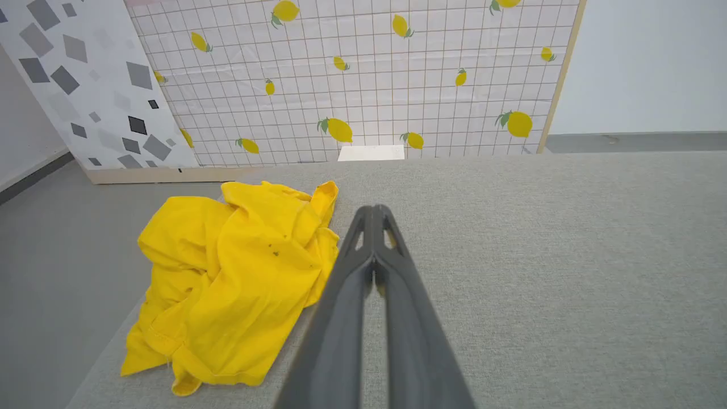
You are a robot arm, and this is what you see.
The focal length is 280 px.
### Which is nearer to us in this shot, the surface at (x=81, y=205) or the surface at (x=422, y=228)?
the surface at (x=422, y=228)

### Which sits in front relative to the camera, the surface at (x=191, y=181) or the surface at (x=187, y=14)?
the surface at (x=187, y=14)

### Of the two, the surface at (x=251, y=88) and the surface at (x=193, y=346), which one is farther back?
the surface at (x=251, y=88)

### The surface at (x=422, y=228) to the surface at (x=193, y=346), how far? (Unit: inches)
around 9 in

### Depth reading at the surface at (x=542, y=111)? (Unit: inches)
around 34 in

